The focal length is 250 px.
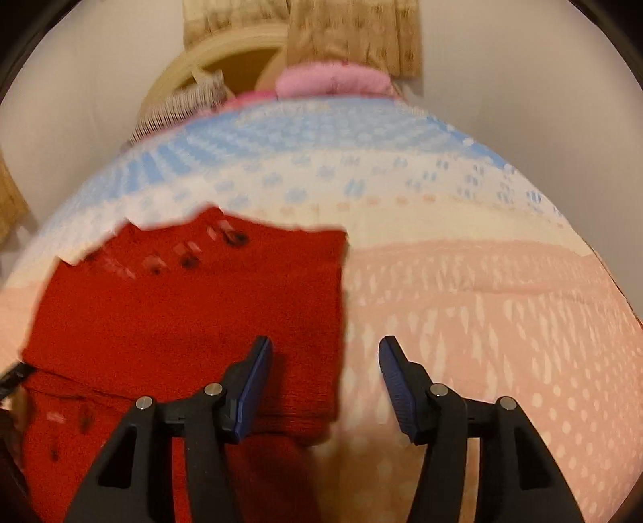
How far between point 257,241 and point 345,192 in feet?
0.385

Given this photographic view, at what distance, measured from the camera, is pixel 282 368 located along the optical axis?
0.405 feet

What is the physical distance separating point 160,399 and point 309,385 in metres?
0.088

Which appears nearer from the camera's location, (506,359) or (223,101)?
(506,359)

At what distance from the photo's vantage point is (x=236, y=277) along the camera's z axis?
0.178m

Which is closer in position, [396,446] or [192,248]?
[396,446]

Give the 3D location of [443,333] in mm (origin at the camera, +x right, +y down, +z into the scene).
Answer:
(80, 38, 148)

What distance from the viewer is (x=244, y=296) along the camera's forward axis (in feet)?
0.535

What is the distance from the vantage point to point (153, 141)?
74.5 centimetres

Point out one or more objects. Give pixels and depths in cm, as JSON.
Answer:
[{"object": "sweater", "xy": [181, 314], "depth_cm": 14.9}]

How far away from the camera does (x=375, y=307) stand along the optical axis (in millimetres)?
170

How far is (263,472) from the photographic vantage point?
0.273ft

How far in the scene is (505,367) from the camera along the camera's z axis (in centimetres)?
12.3

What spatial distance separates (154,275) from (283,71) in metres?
1.473

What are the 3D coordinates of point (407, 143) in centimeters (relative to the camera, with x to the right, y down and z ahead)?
(15.2, -24.4, 38.6)

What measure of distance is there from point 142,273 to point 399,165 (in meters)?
0.342

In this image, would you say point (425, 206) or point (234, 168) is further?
point (234, 168)

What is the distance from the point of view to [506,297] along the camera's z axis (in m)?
0.159
